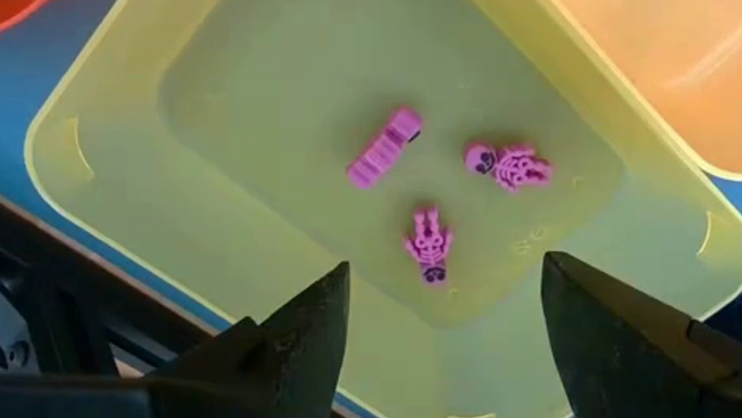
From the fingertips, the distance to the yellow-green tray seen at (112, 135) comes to 11.9 centimeters.
